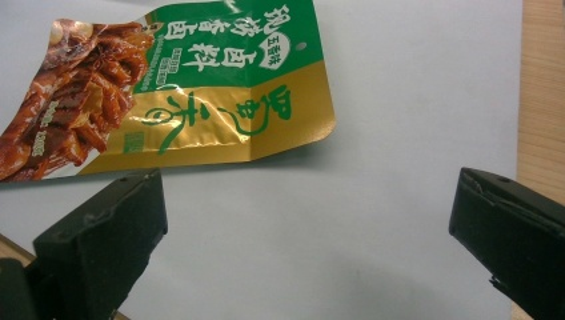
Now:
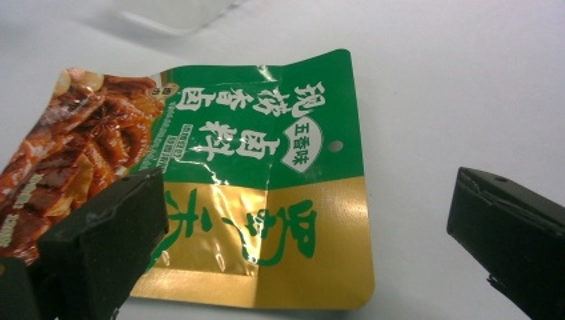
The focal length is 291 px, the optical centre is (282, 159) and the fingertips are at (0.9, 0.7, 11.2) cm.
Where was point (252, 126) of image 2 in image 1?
[232, 44]
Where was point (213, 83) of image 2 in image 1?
[194, 16]
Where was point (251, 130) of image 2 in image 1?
[231, 47]
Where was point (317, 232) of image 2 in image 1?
[292, 103]
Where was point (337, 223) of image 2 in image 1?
[306, 92]
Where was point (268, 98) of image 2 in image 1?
[243, 23]
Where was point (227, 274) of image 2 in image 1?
[226, 144]
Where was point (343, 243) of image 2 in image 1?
[311, 103]
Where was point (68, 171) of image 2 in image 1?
[81, 94]
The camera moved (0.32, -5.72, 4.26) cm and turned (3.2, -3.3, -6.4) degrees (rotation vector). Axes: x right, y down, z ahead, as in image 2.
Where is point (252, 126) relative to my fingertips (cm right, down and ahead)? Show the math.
In image 1: (232, 44)
Lens distortion: small
Corrected for the turn = (232, 44) rotated by (-3.2, 3.3, 6.4) degrees = (262, 59)
Disparity in y = 59 - 126 = -67 px
Pixels from centre = 59 - 159 = -100 px
Depth = (focal length * move down - pixels from centre * move ahead) / disparity = (291 * (-5.72) - (-100) * 4.26) / (-67) = (-1664.52 - (-426)) / (-67) = -1238.52 / (-67) = 18.5 cm
Right of the camera = (x - centre x) * depth / focal length = (252 - 282) * 18.5 / 291 = -1.9 cm
Down from the camera = (y - centre y) * depth / focal length = (126 - 159) * 18.5 / 291 = -2.1 cm
From the fingertips = (right, down, depth) - fingertips = (-1.9, -2.1, 18.5) - (0.9, 0.7, 11.2) = (-2.8, -2.8, 7.3) cm
If I closed now, would that point be between the fingertips? no
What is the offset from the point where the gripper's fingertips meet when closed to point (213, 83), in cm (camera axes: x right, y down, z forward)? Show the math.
In image 1: (194, 16)
Lens distortion: small
Corrected for the turn = (194, 16) rotated by (-3.2, 3.3, 6.4) degrees = (229, 30)
Disparity in y = 30 - 83 = -53 px
Pixels from centre = 30 - 159 = -129 px
Depth = (focal length * move down - pixels from centre * move ahead) / disparity = (291 * (-5.72) - (-129) * 4.26) / (-53) = (-1664.52 - (-549.54)) / (-53) = -1114.98 / (-53) = 21.0 cm
Right of the camera = (x - centre x) * depth / focal length = (213 - 282) * 21.0 / 291 = -5.0 cm
Down from the camera = (y - centre y) * depth / focal length = (83 - 159) * 21.0 / 291 = -5.5 cm
From the fingertips = (right, down, depth) - fingertips = (-5.0, -5.5, 21.0) - (0.9, 0.7, 11.2) = (-5.9, -6.2, 9.8) cm
If I closed now, would that point be between the fingertips? no
